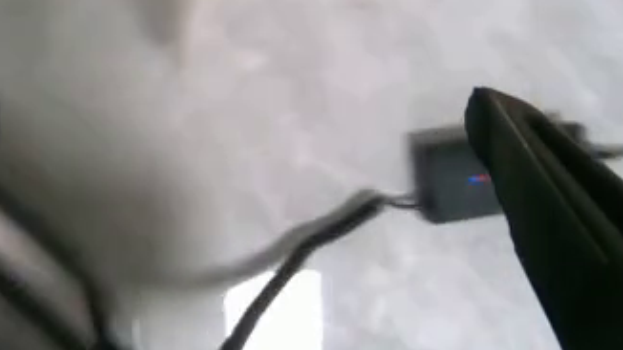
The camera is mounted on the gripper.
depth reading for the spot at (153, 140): 74.2cm
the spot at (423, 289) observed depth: 82.9cm
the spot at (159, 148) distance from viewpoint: 74.5cm
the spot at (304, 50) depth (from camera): 77.7cm
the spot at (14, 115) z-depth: 70.1cm
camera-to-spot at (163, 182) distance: 74.8cm
